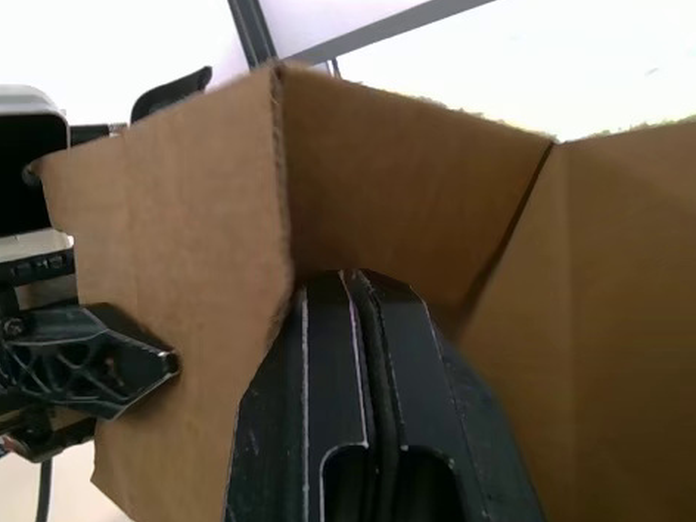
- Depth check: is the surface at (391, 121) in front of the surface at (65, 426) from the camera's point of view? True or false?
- true
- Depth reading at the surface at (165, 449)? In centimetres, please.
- Along the camera's viewing axis, the surface at (165, 449) is 13.8 cm out.
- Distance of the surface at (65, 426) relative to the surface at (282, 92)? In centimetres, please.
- The distance separating the surface at (282, 92) and the surface at (65, 426) is roughly 14.9 cm.
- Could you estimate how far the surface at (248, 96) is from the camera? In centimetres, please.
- The surface at (248, 96) appears at a camera distance of 7.9 cm.
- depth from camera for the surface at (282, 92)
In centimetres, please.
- Looking through the camera, the surface at (282, 92) is about 7.8 cm away.
